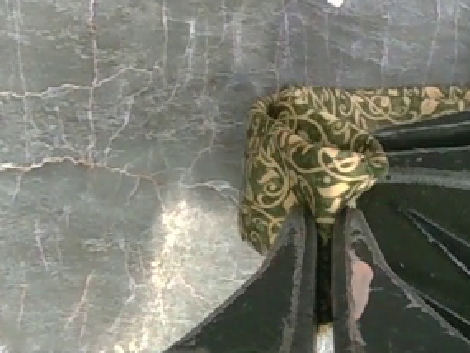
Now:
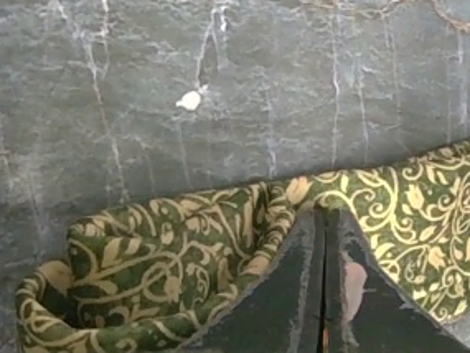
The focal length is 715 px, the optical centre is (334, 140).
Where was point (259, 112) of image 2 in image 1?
[381, 18]
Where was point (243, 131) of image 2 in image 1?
[368, 28]
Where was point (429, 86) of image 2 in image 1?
out of view
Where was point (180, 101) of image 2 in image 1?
out of view
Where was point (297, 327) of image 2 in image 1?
on the gripper
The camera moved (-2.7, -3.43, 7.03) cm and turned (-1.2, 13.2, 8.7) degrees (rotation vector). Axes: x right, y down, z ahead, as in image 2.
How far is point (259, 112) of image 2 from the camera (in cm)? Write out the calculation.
Match in image 1: (381, 18)
Lens distortion: small
With the camera's turn undone = (381, 18) rotated by (1.2, -13.2, -8.7) degrees = (195, 7)
Shift in y = 7 - 112 = -105 px
Pixels from centre = 7 - 140 = -133 px
Depth = (focal length * move down - pixels from centre * move ahead) / shift = (715 * (-3.43) - (-133) * 7.03) / (-105) = (-2452.45 - (-934.99)) / (-105) = -1517.46 / (-105) = 14.5 cm
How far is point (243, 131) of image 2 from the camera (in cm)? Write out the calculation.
Match in image 1: (368, 28)
Lens distortion: small
With the camera's turn undone = (368, 28) rotated by (1.2, -13.2, -8.7) degrees = (183, 19)
Shift in y = 19 - 131 = -112 px
Pixels from centre = 19 - 140 = -121 px
Depth = (focal length * move down - pixels from centre * move ahead) / shift = (715 * (-3.43) - (-121) * 7.03) / (-112) = (-2452.45 - (-850.63)) / (-112) = -1601.82 / (-112) = 14.3 cm
